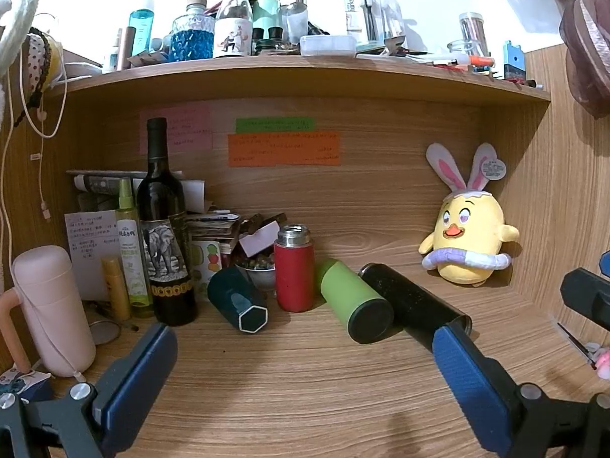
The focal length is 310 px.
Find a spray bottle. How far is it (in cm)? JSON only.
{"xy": [128, 249], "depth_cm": 40.3}
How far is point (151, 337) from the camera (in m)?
0.091
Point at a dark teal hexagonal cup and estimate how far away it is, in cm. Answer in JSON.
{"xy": [237, 299], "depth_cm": 40.1}
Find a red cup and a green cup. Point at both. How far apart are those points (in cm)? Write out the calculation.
Red cup: at (293, 267), depth ≈ 44.9 cm
Green cup: at (354, 300), depth ≈ 38.5 cm
Offset in the image plane ≈ 8.8 cm
Depth offset = 44.9 - 38.5 = 6.4 cm
Total distance = sqrt(offset in the image plane^2 + depth offset^2) = sqrt(8.8^2 + 6.4^2) = 10.9 cm
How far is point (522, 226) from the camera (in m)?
0.472
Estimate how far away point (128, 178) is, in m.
0.389
